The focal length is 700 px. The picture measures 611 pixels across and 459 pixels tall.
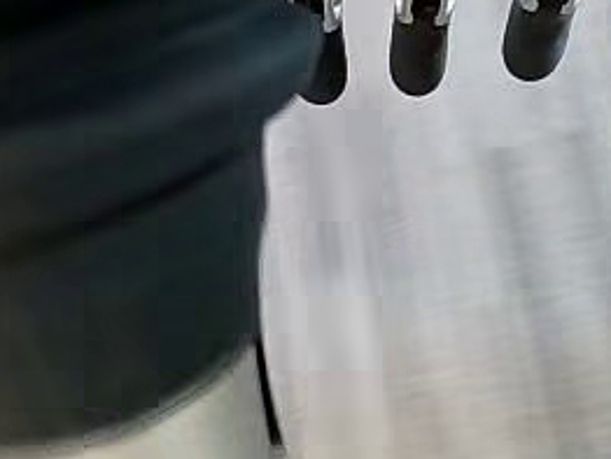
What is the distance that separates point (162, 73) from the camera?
0.177 feet

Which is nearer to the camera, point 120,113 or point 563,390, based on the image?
point 120,113

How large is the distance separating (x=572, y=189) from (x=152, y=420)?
58.2cm

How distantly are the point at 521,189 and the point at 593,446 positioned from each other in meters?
0.216

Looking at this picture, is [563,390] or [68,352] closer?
[68,352]

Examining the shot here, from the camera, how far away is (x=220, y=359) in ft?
0.228

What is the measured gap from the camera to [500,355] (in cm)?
62.0

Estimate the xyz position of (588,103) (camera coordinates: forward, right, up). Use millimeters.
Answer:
(585, 246, 108)

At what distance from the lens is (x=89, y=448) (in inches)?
2.60

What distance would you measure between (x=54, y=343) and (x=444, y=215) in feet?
1.988

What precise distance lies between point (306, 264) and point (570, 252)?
0.839 ft

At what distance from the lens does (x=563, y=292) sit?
1.952 feet

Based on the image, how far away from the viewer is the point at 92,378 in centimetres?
6.3

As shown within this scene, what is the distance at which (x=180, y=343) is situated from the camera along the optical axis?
0.066 m

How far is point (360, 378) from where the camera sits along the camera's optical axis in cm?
68.2

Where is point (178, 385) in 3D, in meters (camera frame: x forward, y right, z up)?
(0.067, -0.011, -0.014)

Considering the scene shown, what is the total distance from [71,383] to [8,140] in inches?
0.88

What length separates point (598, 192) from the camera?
1.910 ft

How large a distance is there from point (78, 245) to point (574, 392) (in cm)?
59.9

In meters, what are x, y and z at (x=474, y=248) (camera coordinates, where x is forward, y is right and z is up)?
(0.633, 0.154, -0.017)
